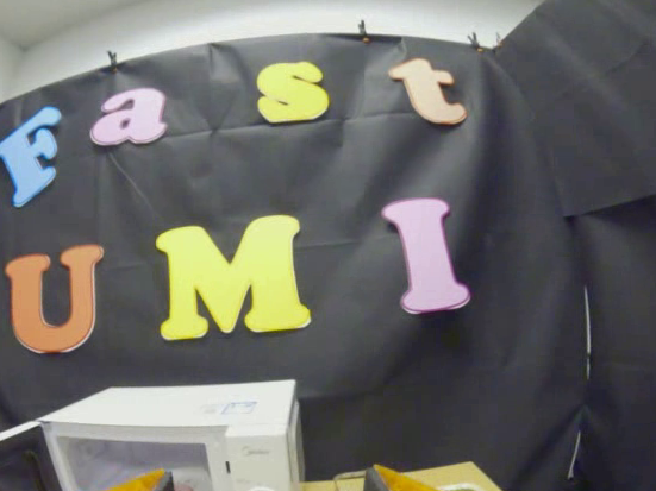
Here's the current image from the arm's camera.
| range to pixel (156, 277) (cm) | 84.6 |
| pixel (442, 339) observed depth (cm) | 85.8 |
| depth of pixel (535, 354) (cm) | 87.0 |
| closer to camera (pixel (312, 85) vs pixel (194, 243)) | pixel (194, 243) |
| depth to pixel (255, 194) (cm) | 93.4 |
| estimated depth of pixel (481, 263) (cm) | 92.3 |
